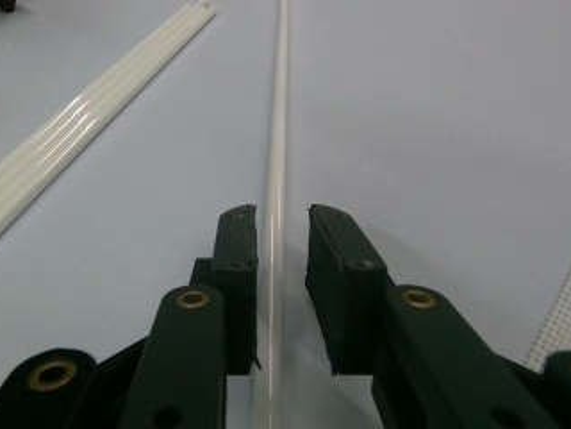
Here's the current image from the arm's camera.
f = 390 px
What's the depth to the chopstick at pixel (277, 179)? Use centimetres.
About 13.5 cm

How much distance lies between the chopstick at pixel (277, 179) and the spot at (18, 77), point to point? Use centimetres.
About 14.2 cm

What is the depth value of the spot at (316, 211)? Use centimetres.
About 9.6 cm

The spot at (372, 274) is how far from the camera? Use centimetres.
About 7.3 cm

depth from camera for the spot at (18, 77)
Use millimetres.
About 174 mm

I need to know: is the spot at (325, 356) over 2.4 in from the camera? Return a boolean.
True

